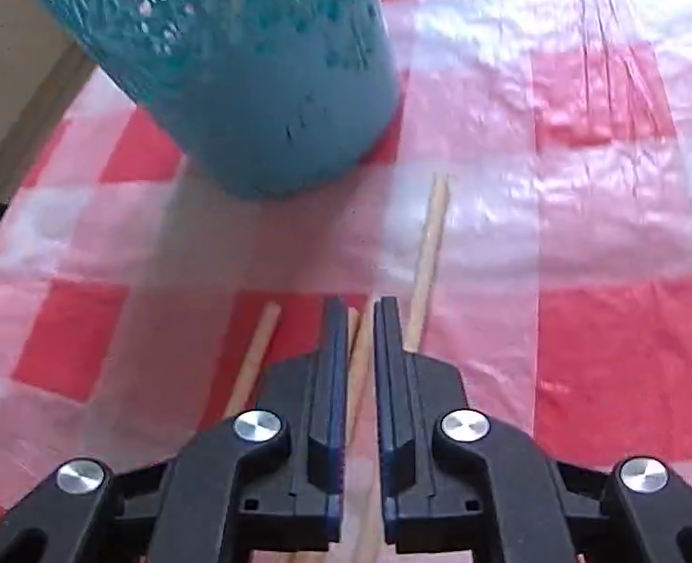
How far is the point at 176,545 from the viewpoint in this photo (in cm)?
6.0

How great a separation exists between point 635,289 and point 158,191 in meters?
0.21

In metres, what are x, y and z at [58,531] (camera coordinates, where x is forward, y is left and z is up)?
(0.059, 0.035, -0.033)

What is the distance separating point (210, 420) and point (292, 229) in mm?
80

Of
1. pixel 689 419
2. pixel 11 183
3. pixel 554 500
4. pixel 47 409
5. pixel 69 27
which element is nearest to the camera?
pixel 554 500

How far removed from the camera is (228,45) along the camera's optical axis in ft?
0.53

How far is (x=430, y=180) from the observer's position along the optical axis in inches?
8.28

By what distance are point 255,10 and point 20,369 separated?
19.5 centimetres

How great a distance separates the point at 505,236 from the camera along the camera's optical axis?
187 mm

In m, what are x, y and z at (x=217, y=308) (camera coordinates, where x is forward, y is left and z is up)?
(0.216, 0.049, -0.011)

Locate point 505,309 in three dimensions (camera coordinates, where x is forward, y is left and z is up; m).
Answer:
(0.175, -0.050, -0.010)

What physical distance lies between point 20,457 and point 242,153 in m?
0.16

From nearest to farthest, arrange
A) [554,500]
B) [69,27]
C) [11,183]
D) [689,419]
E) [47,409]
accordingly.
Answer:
[554,500], [689,419], [69,27], [47,409], [11,183]

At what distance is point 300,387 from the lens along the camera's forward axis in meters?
0.10

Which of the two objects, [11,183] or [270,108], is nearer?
[270,108]

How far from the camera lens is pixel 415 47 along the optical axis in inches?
9.88

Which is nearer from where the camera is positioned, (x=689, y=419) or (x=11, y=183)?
(x=689, y=419)

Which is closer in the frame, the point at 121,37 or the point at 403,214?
the point at 121,37

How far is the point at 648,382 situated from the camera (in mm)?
146

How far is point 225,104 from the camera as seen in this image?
0.18 metres

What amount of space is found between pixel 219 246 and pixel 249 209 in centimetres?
2.1

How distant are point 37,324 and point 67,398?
0.05 metres

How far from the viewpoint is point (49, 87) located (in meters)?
1.25
